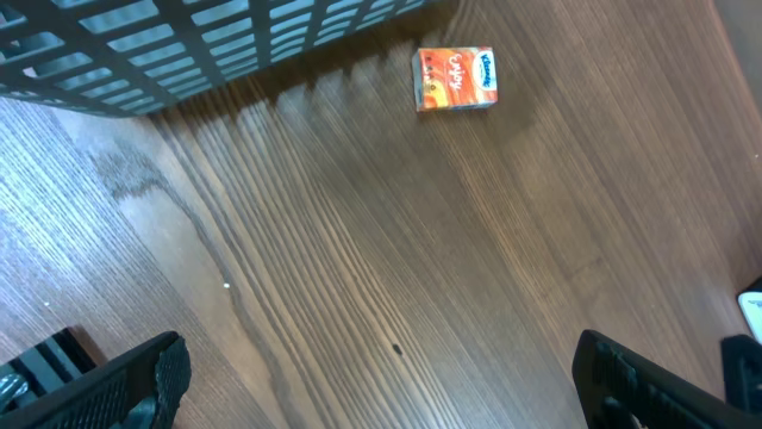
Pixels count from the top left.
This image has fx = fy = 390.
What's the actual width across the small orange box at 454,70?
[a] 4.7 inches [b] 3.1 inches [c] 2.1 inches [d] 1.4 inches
[c] 2.1 inches

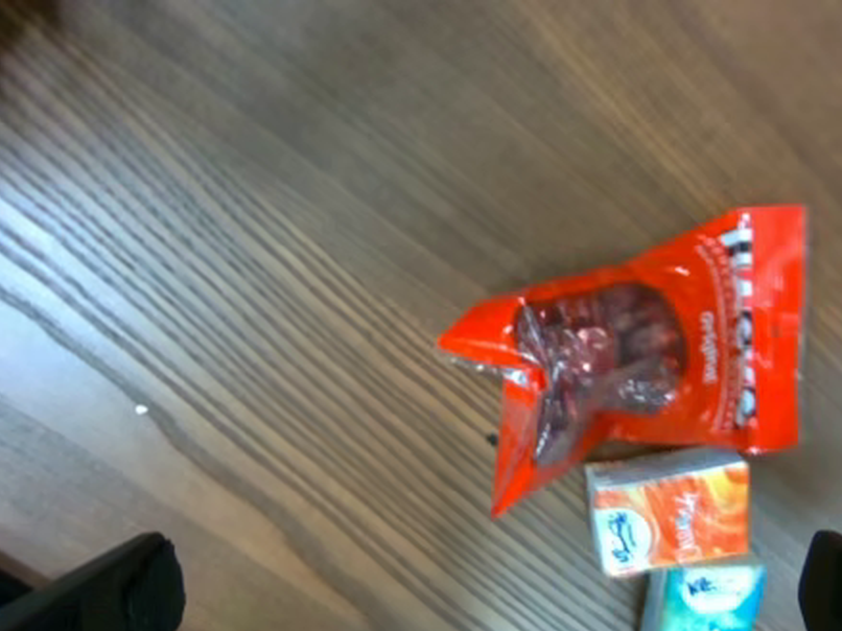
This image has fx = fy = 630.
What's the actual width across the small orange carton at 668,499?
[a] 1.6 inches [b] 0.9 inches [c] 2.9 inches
[c] 2.9 inches

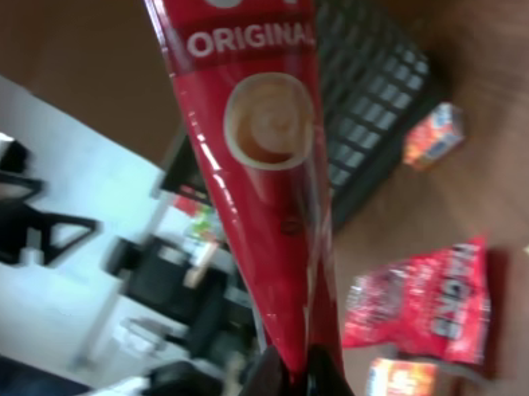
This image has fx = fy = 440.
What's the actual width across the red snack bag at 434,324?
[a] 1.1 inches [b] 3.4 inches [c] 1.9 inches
[b] 3.4 inches

